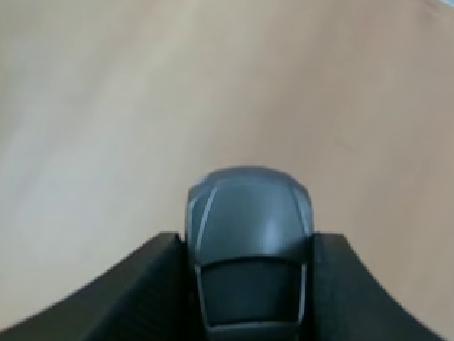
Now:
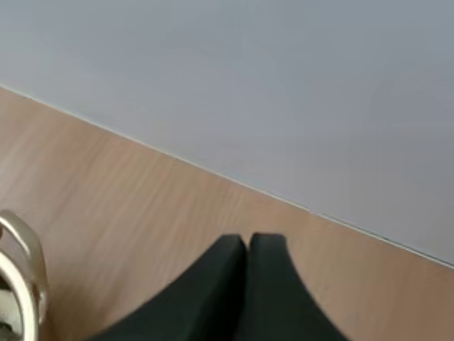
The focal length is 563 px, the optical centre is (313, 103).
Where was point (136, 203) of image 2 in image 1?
out of view
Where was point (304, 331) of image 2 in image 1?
on the gripper
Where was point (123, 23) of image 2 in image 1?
out of view
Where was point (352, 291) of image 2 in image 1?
out of view
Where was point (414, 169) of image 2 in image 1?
out of view
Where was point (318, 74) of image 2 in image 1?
out of view
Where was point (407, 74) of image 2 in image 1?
out of view
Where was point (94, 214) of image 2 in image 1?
out of view
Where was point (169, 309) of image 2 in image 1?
on the gripper
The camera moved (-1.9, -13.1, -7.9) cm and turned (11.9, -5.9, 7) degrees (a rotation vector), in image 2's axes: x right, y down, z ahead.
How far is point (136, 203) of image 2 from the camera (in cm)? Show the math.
Match in image 1: out of view, so can't triangulate
Estimated depth ≈ 46.1 cm
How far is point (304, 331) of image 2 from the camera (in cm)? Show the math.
Match in image 1: it moves with the camera, so can't triangulate
Estimated depth ≈ 7.6 cm
